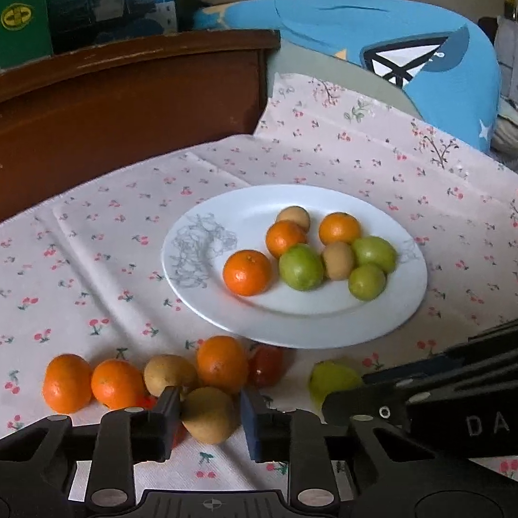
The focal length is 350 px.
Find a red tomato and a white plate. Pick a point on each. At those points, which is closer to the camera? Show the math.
Red tomato: pixel (266, 363), depth ~ 18.3 cm
White plate: pixel (324, 317), depth ~ 21.0 cm
Compare the depths: 18.3 < 21.0
Closer: red tomato
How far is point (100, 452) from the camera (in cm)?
7.8
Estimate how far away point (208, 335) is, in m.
0.218
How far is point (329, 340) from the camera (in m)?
0.189
